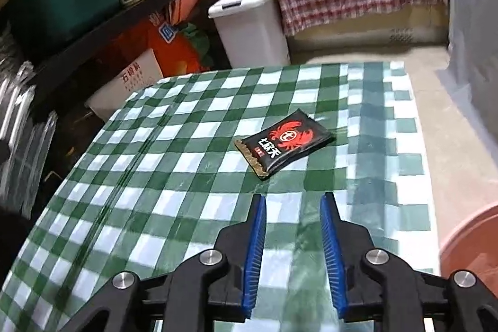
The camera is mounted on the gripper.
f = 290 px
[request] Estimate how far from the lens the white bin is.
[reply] 84.1 cm
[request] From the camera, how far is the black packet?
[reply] 31.0 cm
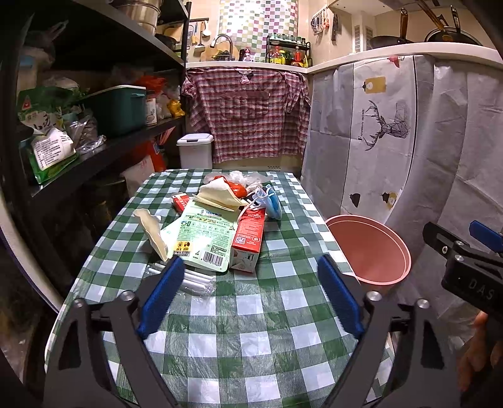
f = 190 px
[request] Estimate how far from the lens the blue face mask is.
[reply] 35.0 cm
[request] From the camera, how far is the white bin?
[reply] 100.1 cm
